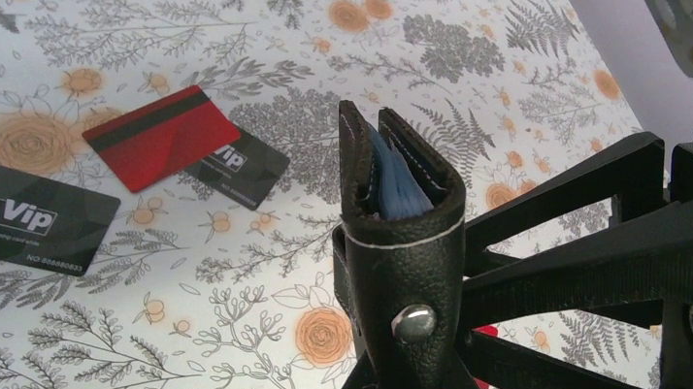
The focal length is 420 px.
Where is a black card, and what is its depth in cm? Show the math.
Location: (52, 216)
Edges: (33, 266), (56, 182)
Span in pixels = √((56 − 33)² + (266 − 182)²) = 87 px
Physical span ≈ 5.3 cm
Distance from the camera = focal length × physical span / span in pixels = 420 × 5.3 / 87 = 25.6 cm
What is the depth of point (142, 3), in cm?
32.6
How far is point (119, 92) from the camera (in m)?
0.294
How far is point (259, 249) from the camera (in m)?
0.295
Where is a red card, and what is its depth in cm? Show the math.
Location: (158, 139)
Edges: (107, 164), (216, 108)
Span in pixels = √((216 − 107)² + (164 − 108)²) = 123 px
Physical span ≈ 8.3 cm
Distance from the camera = focal length × physical span / span in pixels = 420 × 8.3 / 123 = 28.3 cm
